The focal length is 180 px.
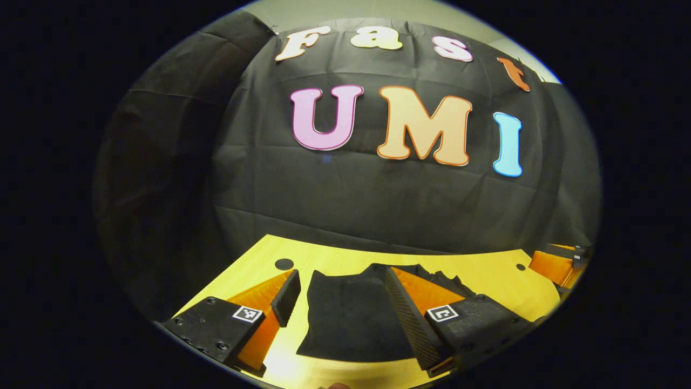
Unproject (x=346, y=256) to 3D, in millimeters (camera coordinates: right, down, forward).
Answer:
(3, 197, 464)

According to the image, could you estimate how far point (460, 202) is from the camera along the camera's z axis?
51.0cm

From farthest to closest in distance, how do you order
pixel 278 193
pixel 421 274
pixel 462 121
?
pixel 278 193 > pixel 462 121 > pixel 421 274

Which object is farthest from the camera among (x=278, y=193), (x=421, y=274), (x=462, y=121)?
(x=278, y=193)

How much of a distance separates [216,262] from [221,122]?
0.800m

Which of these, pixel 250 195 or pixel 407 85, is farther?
pixel 250 195

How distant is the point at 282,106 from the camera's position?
603mm

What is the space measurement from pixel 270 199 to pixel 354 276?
0.503 metres

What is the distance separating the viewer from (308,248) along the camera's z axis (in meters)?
0.484

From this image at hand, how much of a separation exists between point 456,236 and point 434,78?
26.95 inches

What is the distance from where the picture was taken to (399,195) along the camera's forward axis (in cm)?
57.4

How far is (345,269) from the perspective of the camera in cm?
40.3

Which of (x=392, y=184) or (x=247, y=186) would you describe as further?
(x=247, y=186)

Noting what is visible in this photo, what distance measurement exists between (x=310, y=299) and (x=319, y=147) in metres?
0.548

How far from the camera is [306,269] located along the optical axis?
0.386 m

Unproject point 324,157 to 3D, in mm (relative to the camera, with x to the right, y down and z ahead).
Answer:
(-76, -162, 607)

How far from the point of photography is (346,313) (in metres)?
0.259

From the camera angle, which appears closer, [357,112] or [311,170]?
[357,112]

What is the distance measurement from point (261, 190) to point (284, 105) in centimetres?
42.9

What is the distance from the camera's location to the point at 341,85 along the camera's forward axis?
52.0 centimetres

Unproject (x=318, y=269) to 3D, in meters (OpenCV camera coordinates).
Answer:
(-0.067, 0.210, 0.391)

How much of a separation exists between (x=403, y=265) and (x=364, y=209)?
27.1cm

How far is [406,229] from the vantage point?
1.943 feet
